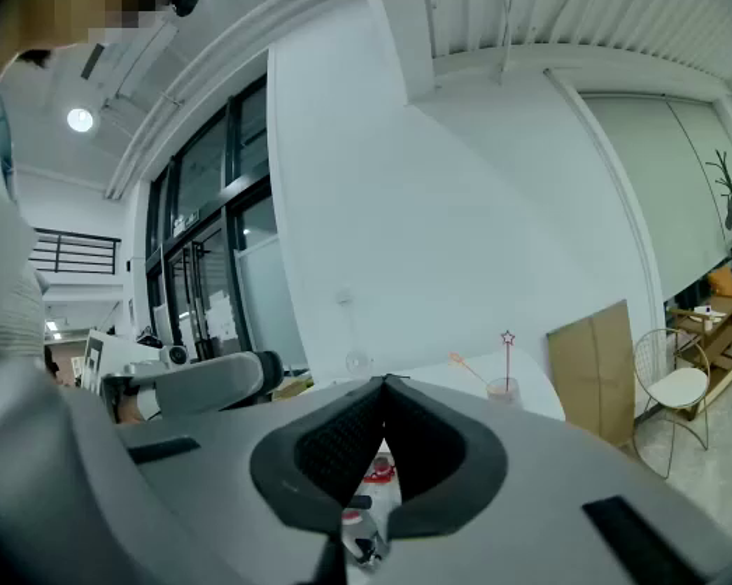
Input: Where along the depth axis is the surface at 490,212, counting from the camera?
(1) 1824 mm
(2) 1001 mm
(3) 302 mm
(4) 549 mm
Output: 2
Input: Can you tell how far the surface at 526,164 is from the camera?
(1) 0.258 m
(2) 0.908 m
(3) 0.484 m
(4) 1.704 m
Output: 2
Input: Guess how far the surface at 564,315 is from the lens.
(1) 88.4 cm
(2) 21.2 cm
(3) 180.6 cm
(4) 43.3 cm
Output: 1
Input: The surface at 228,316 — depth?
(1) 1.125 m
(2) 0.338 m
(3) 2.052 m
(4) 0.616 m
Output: 3
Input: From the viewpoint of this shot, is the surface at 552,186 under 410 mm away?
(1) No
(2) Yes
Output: 1
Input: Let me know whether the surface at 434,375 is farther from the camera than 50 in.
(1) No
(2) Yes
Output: 1
